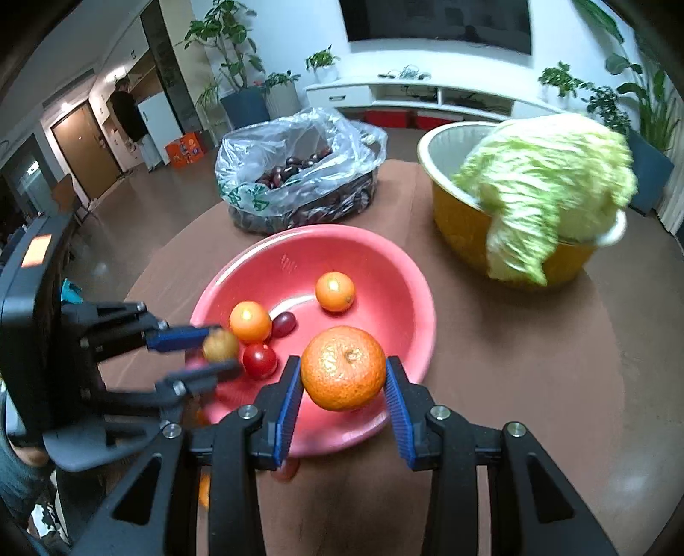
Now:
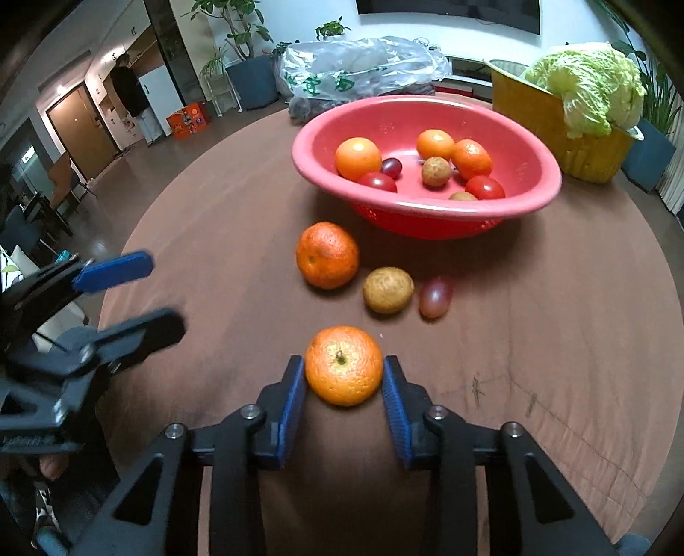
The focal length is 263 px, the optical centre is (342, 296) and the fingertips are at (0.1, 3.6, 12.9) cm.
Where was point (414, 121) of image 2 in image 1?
[318, 257]
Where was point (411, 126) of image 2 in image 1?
[315, 264]
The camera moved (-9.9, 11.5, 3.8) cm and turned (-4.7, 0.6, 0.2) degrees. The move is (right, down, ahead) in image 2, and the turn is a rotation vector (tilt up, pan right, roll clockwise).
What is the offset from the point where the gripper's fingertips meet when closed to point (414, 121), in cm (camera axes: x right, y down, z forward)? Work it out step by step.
Match in image 1: (318, 257)
Lens distortion: too large to triangulate
Depth by eye ≈ 21.2 cm
Right of the camera ≈ 7.1 cm
Down from the camera ≈ -17.5 cm
Offset = (right, down, depth) - fingertips = (7.1, -17.5, 21.2) - (0.1, 3.6, 12.9) = (7.0, -21.1, 8.3) cm
Between the fingers? no
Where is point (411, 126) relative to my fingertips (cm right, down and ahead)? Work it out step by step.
Match in image 1: (315, 264)
Lens distortion: too large to triangulate
Depth by eye ≈ 21.6 cm
Right of the camera ≈ 6.9 cm
Down from the camera ≈ -17.0 cm
Offset = (right, down, depth) - fingertips = (6.9, -17.0, 21.6) - (0.1, 3.6, 12.9) = (6.8, -20.6, 8.7) cm
Between the fingers? no
